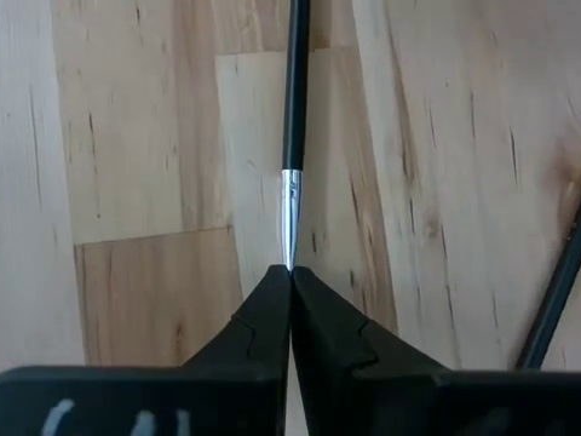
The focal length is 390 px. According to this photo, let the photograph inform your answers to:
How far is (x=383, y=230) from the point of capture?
4.63 inches

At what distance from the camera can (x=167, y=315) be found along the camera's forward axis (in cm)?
10.4

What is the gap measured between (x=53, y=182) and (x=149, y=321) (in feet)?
0.15

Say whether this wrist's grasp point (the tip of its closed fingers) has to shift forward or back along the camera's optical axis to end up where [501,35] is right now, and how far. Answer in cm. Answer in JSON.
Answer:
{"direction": "forward", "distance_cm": 2.0}

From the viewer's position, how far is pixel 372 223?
11.7 cm

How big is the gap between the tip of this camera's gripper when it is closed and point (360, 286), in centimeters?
1.9

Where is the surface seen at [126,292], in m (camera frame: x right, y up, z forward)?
(-0.044, -0.020, 0.103)

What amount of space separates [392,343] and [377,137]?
0.07 meters

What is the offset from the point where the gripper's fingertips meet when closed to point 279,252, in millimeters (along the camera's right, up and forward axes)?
(-5, 11, 2)

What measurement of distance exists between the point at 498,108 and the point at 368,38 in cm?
4.6

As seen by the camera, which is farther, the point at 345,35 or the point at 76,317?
the point at 345,35

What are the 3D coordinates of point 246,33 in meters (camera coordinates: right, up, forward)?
(-0.013, 0.054, 0.114)

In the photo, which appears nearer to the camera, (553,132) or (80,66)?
(80,66)

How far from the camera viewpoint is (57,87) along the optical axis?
103 mm

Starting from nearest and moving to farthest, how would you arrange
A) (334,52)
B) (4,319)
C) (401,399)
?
(401,399) < (4,319) < (334,52)

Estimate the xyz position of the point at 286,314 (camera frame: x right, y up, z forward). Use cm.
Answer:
(-0.1, -1.9, 7.7)

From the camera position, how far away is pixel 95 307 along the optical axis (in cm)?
10.1

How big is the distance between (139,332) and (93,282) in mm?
18

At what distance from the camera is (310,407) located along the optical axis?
0.08m

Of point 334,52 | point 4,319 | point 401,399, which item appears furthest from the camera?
point 334,52

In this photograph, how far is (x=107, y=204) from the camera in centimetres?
10.3

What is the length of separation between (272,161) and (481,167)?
2.55 inches

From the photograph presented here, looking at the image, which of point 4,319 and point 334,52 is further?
point 334,52

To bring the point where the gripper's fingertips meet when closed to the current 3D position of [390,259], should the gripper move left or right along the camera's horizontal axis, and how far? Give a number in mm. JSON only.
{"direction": "right", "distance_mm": 28}

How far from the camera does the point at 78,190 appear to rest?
4.02 inches

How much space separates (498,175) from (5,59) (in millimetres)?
147

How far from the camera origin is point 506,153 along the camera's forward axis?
0.13 metres
